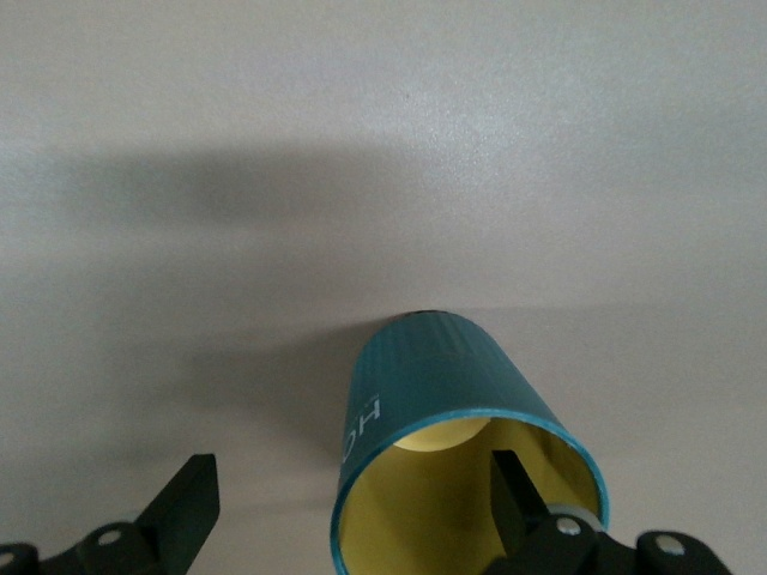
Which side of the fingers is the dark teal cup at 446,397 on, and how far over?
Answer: Right: 2.8 centimetres
